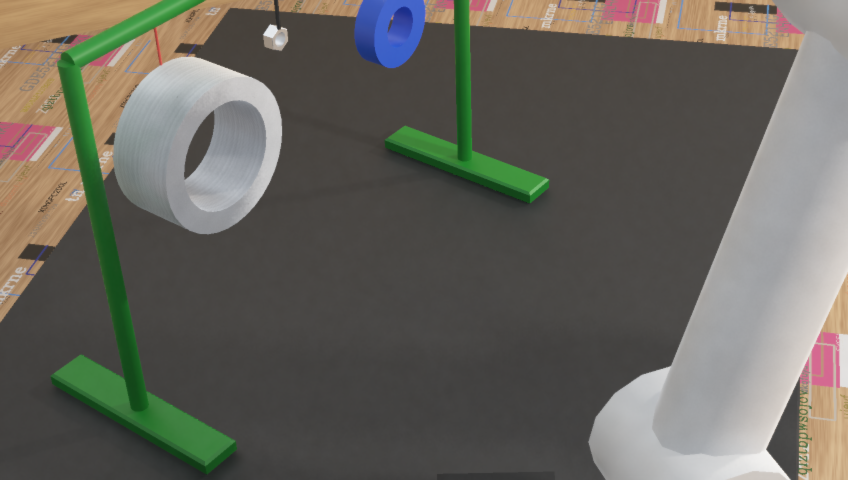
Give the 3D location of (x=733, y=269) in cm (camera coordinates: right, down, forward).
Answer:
(15.7, 1.5, 70.9)

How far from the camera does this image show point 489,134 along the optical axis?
130.4 centimetres

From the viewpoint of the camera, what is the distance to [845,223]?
67.7cm

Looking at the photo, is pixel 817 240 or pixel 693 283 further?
pixel 693 283

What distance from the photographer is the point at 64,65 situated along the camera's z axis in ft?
2.739

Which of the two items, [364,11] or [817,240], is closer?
[817,240]

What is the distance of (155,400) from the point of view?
3.299 feet

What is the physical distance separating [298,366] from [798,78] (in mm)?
499

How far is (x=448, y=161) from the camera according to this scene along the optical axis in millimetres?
1247

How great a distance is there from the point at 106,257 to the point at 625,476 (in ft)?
1.206

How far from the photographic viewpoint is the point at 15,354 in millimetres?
1071

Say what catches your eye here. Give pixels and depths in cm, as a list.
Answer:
- nut (275,38): 98.5 cm

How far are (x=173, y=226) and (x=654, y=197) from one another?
1.361ft

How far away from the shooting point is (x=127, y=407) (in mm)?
1001

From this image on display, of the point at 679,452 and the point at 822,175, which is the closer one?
the point at 822,175

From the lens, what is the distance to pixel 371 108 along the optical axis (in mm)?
1349

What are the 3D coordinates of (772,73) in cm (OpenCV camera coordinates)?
(34.2, -16.4, 137.7)

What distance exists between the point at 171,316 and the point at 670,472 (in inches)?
19.14
